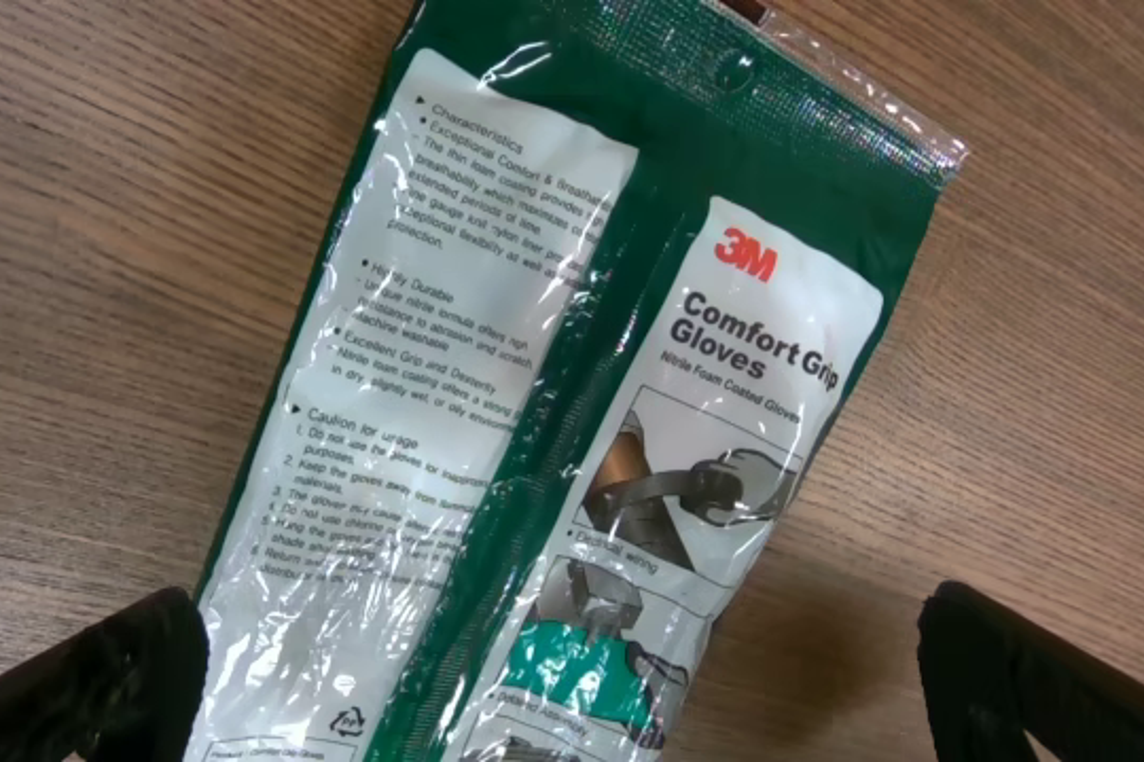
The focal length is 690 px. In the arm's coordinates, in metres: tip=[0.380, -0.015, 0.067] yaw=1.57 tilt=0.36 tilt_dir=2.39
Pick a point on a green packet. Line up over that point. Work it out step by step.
Green packet: at (642, 183)
Going straight down, the gripper lands at: (486, 474)
Error right in the image ≈ 0.035 m
Error up in the image ≈ 0.065 m
Image right, in the arm's axes = (cos(yaw), sin(yaw)) = (cos(1.57), sin(1.57)) = (0.001, 1.000)
Image up, in the arm's axes = (-sin(yaw), cos(yaw)) = (-1.000, 0.001)
Move = error right × image right + error up × image up = 0.035 × (0.001, 1.000) + 0.065 × (-1.000, 0.001) = (-0.065, 0.035) m
Goal = tip + move = (0.380, -0.015) + (-0.065, 0.035) = (0.315, 0.020) m
Length of the move = √((-0.065)² + 0.035²) = 0.074 m
Lined up before moving (within 0.02 m)? 0.074 ≥ 0.02, so no
